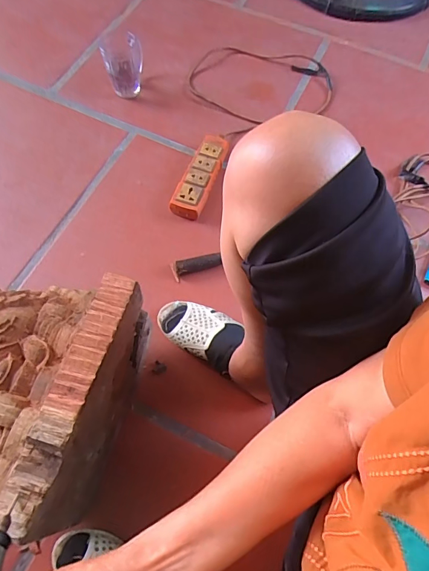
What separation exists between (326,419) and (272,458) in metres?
0.056

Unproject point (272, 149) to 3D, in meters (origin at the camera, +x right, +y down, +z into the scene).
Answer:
(0.041, -0.096, 0.276)

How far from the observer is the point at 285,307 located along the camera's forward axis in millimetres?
316

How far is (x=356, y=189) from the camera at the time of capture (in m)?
0.280

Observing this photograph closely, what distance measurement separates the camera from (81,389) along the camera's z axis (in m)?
0.427

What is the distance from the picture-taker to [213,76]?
976mm

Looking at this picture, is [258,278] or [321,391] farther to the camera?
[321,391]

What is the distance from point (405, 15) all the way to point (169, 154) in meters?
0.803

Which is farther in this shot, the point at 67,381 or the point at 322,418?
the point at 67,381

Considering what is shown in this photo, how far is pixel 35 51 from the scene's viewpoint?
3.312 feet

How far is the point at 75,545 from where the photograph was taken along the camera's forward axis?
50.4 centimetres

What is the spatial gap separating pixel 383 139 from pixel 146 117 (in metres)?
0.562

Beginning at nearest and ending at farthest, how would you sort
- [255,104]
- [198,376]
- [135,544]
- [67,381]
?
1. [135,544]
2. [67,381]
3. [198,376]
4. [255,104]

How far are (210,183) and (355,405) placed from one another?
57.8cm

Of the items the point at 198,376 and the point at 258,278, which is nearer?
the point at 258,278

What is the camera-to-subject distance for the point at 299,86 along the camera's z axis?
0.960m

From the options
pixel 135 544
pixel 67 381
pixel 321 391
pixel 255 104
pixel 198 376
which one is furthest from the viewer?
pixel 255 104

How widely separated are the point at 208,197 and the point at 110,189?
208 millimetres

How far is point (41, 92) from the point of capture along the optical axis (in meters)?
0.937

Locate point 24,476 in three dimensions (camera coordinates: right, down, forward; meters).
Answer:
(-0.192, 0.193, 0.395)

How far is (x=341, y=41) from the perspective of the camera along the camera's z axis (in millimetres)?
1059

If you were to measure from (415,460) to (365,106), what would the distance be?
36.14 inches

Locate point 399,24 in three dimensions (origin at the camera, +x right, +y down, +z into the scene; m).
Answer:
(0.506, -0.717, 1.071)
